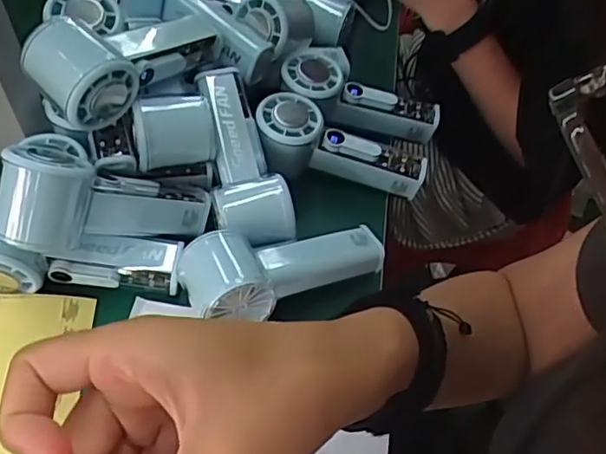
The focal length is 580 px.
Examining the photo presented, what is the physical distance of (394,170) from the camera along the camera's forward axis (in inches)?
20.13

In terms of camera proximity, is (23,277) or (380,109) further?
(380,109)

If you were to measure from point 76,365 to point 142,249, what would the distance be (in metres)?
0.267

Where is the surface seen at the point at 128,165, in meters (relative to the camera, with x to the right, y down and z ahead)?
(-0.129, -0.046, 0.428)

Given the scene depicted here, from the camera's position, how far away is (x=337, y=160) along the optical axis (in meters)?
0.508

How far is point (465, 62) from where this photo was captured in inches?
22.76

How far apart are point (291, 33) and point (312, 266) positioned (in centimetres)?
23.0

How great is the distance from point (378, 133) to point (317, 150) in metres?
0.085

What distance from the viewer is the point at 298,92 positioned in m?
0.518

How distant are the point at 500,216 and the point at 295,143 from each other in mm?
397

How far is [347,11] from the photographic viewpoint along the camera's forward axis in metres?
0.619

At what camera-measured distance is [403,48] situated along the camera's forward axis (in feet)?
2.976

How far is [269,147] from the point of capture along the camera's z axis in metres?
0.485

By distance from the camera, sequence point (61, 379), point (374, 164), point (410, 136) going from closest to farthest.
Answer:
1. point (61, 379)
2. point (374, 164)
3. point (410, 136)

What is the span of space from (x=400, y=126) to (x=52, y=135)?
310mm

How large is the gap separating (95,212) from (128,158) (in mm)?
46

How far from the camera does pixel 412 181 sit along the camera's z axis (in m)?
0.509

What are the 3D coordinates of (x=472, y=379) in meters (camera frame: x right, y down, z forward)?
(0.106, 0.095, 0.360)

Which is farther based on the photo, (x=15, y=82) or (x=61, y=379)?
(x=15, y=82)

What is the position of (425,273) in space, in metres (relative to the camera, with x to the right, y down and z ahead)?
(0.202, 0.076, 0.954)

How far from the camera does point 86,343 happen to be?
0.626ft

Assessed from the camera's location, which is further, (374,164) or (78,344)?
(374,164)

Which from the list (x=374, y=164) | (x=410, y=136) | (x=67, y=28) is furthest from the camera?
(x=410, y=136)
